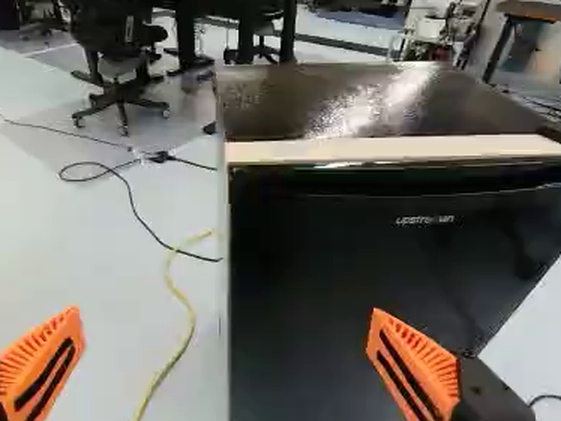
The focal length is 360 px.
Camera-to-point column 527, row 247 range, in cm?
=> 52
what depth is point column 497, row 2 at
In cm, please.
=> 296
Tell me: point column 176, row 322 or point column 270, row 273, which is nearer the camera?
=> point column 270, row 273
